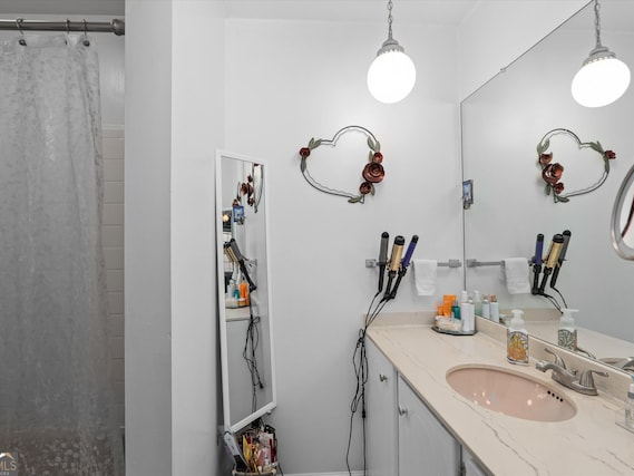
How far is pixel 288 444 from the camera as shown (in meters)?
1.87

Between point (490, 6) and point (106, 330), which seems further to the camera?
point (490, 6)

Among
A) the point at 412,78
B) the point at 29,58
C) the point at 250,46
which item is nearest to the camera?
the point at 29,58

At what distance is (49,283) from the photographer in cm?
120

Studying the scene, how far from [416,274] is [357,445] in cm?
101

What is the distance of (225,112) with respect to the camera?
1.86 meters

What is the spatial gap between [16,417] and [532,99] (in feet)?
7.86

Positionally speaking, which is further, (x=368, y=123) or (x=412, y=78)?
(x=368, y=123)

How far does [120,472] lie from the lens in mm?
1209

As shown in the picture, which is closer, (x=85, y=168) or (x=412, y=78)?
(x=85, y=168)

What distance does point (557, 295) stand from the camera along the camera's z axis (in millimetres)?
1379

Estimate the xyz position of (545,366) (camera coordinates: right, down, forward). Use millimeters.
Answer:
(773, 435, 1179)

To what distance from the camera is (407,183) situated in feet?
6.50

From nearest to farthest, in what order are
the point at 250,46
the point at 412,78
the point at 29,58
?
the point at 29,58, the point at 412,78, the point at 250,46

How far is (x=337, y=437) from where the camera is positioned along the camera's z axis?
1892 millimetres

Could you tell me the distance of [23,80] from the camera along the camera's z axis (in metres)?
1.20

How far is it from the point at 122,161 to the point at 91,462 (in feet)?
5.02

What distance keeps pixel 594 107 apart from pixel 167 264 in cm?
151

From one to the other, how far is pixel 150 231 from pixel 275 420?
1349 mm

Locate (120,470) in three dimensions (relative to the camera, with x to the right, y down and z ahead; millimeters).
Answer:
(-722, 856, 1209)

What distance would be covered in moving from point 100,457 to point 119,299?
2.87 feet

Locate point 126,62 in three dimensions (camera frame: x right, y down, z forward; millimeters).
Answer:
(-617, -565, 1063)

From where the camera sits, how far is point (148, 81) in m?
1.06
